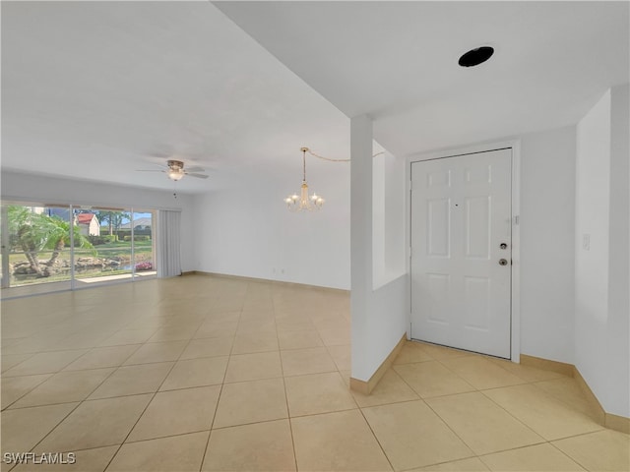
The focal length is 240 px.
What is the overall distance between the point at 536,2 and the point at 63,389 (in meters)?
3.99

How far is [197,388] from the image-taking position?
6.80 ft

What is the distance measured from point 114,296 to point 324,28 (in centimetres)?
643

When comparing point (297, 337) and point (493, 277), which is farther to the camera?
point (297, 337)

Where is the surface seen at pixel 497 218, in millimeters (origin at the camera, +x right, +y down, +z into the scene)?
(1897, -179, 2510)

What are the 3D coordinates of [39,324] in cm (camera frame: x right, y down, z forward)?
(-411, 132, 361)

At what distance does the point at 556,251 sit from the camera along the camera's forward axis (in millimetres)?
2273

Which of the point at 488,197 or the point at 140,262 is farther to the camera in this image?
the point at 140,262

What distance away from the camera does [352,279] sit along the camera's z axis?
2.04m

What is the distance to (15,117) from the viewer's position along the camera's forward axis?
105 inches

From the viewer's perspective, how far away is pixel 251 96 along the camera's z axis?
225 cm

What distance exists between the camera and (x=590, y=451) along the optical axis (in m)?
1.46

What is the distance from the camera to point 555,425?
1.67m

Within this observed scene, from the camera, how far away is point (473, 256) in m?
2.62

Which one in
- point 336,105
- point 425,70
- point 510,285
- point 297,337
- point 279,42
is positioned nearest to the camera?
point 279,42

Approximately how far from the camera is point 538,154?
7.69ft

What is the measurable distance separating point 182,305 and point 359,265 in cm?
400

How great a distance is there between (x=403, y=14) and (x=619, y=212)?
1.94 meters

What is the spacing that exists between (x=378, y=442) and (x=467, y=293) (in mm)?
1824

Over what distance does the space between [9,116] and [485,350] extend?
575cm

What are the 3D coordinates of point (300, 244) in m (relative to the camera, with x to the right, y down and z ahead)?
(-0.34, 0.20, 5.80)

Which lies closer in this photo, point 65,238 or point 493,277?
point 493,277

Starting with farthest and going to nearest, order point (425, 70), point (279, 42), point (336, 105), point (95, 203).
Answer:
1. point (95, 203)
2. point (336, 105)
3. point (425, 70)
4. point (279, 42)
